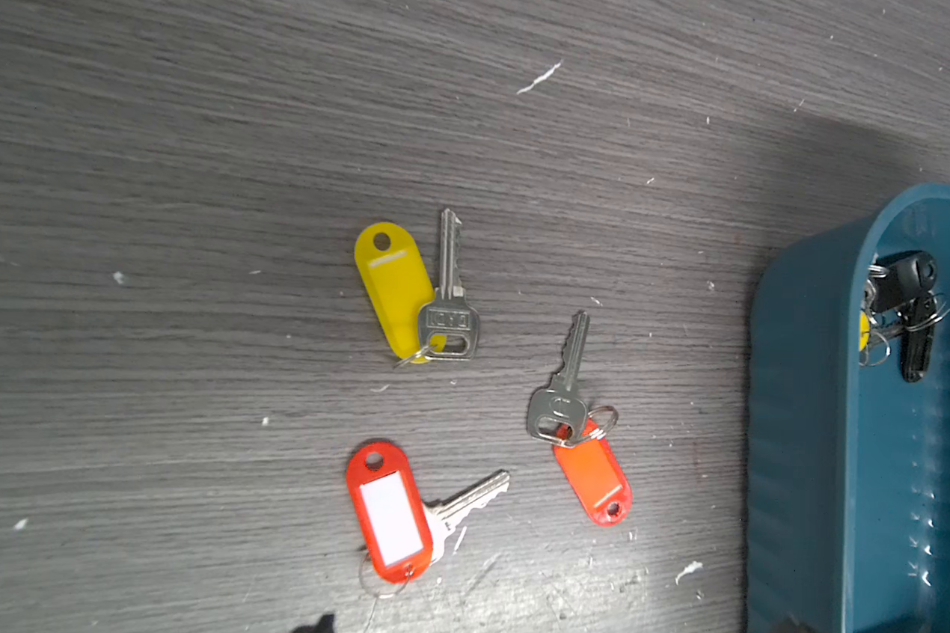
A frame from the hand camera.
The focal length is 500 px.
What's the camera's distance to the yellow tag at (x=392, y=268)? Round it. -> Around 18 centimetres.
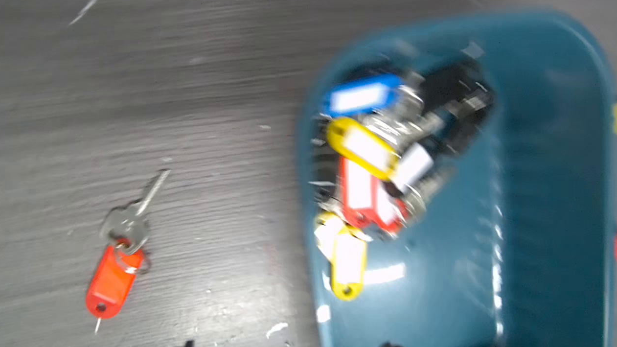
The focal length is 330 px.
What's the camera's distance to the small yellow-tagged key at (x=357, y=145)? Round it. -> Around 20 centimetres.
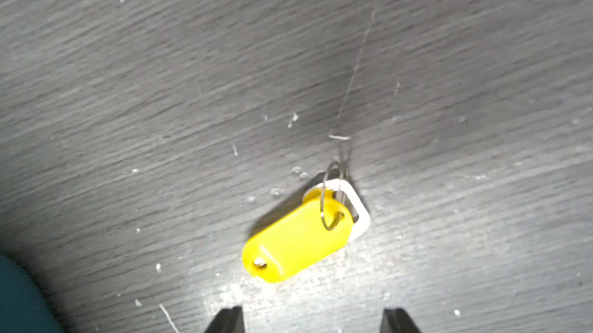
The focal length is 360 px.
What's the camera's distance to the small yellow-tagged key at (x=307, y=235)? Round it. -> Around 13 centimetres.
